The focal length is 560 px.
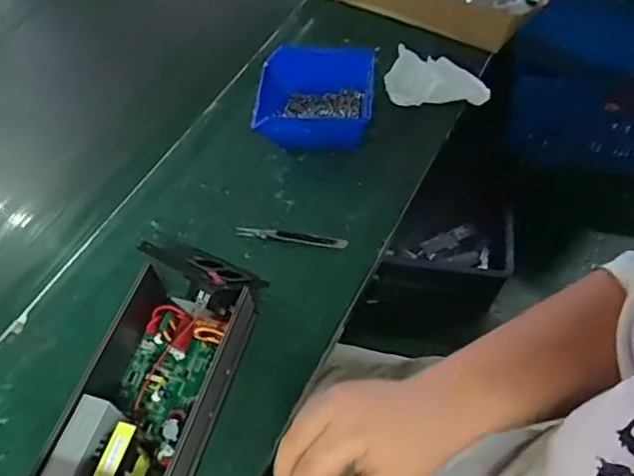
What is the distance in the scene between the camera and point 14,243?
2.050 meters

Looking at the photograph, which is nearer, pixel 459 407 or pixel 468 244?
pixel 459 407

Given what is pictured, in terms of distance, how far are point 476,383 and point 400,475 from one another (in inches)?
3.20

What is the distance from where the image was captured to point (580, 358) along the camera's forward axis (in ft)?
1.307

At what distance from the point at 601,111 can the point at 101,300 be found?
110.6cm

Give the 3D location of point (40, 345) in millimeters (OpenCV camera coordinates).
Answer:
(-261, 101, 532)

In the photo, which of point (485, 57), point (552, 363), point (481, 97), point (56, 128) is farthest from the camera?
point (56, 128)

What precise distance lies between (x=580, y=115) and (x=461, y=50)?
1.905 feet

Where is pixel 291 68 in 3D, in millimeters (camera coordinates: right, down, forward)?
(-32, -208, 692)

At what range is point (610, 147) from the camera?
1.338 meters

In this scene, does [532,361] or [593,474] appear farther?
[532,361]

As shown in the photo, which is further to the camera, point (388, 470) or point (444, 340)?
point (444, 340)

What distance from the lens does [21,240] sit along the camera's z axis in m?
2.099

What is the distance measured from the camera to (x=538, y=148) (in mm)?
1234

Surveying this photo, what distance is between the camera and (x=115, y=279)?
58.4 cm

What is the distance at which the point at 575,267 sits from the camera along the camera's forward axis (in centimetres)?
149.7

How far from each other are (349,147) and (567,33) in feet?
1.715

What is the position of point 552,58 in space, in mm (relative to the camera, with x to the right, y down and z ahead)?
(406, -309, 972)

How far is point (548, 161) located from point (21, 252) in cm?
181.1

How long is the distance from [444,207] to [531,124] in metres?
0.275

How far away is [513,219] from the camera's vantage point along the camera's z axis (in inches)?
54.22

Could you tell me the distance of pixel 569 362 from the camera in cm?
39.8

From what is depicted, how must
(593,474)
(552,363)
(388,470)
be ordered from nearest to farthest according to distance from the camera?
(593,474) < (388,470) < (552,363)
